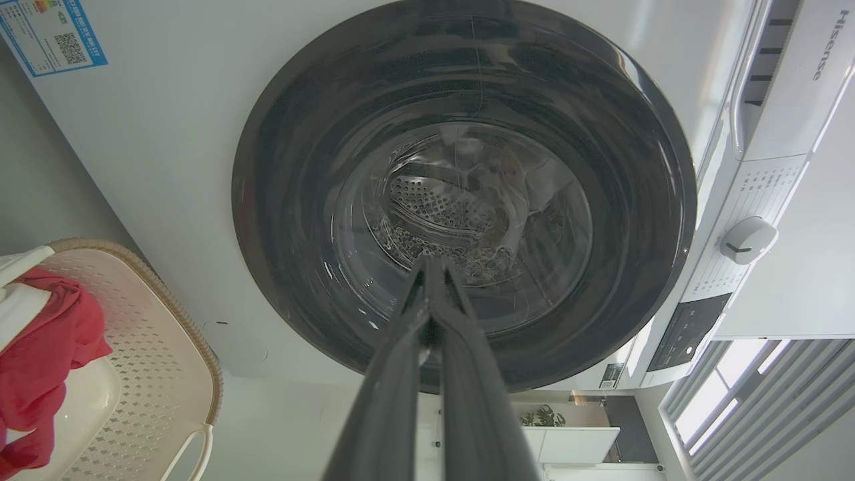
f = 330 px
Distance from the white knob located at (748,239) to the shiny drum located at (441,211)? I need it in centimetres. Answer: 35.0 centimetres
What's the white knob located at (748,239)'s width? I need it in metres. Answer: 0.052 metres
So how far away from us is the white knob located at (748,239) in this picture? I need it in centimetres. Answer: 34.9 centimetres
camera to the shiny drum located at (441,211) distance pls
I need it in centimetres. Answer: 41.2 centimetres
